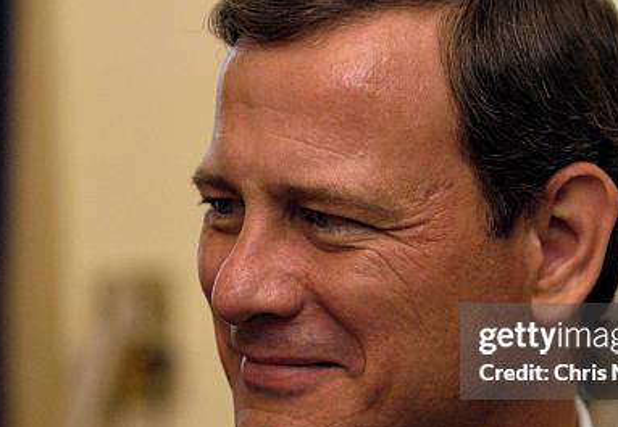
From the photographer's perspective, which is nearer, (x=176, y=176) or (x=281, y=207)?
(x=281, y=207)

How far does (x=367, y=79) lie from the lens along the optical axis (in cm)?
264

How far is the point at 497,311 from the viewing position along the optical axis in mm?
2796

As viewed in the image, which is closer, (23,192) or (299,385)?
(299,385)

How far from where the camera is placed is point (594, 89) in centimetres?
295

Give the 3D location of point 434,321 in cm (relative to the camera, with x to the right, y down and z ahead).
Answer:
(12, 11, 269)

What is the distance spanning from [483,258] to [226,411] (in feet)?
9.29

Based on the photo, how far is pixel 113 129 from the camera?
5.66 meters

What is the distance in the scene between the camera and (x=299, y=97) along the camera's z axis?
265 centimetres

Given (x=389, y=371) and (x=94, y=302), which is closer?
(x=389, y=371)

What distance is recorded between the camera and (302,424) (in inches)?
102

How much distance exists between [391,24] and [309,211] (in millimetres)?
209

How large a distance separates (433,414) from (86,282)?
3031 millimetres

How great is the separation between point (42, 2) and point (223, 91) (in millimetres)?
2694

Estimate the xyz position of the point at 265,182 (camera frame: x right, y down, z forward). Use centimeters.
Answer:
(-4, -3, 264)

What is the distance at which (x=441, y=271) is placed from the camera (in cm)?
270

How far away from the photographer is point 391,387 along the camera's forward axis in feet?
8.69

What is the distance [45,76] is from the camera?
5.53m

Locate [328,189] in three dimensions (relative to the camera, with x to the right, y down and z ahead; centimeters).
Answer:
(2, -2, 260)

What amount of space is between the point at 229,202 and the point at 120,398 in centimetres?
276

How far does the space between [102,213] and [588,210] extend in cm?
286
